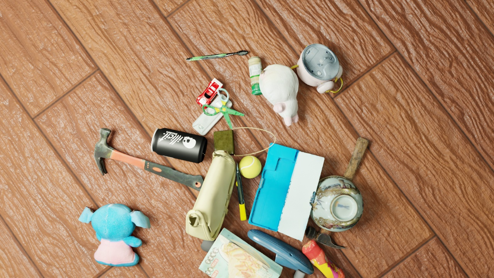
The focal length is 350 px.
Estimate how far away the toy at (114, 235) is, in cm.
101.2
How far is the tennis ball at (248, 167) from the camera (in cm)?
102.1
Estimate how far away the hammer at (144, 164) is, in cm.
103.5
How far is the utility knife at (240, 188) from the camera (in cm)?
101.5
